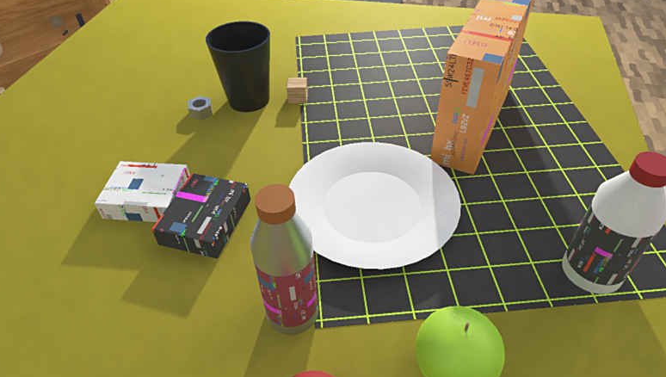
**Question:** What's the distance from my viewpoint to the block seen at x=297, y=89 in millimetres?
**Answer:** 705

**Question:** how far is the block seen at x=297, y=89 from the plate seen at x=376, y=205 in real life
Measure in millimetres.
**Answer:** 237

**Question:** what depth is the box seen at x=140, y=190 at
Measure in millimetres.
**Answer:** 561

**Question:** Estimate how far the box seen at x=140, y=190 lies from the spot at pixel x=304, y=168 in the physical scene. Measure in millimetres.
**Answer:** 193

